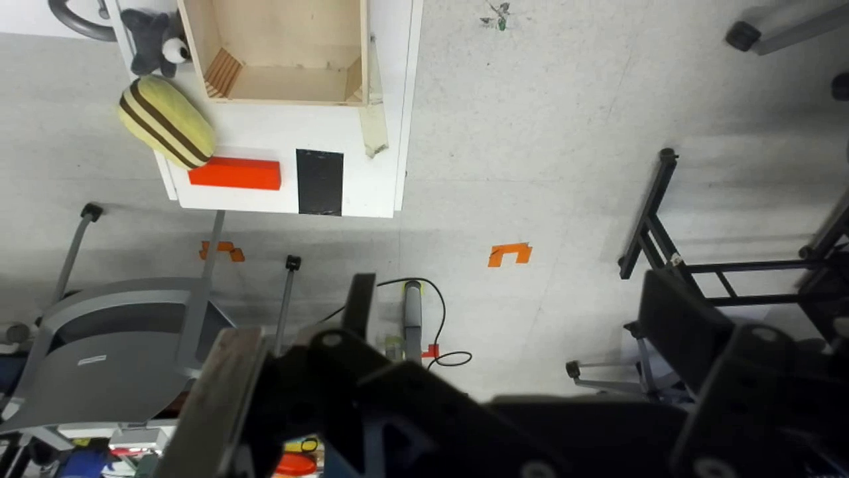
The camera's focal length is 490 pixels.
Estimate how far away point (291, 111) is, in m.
0.46
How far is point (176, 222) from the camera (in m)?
1.60
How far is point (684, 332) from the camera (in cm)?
13.6
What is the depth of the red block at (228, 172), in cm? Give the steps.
Real size: about 8.7 cm
Endpoints: (192, 170), (280, 176)
Apparent size = sqrt((280 - 192)^2 + (176 - 170)^2) = 88 px
Distance = focal length * real size / apparent size = 490 * 8.7 / 88 = 48.4 cm
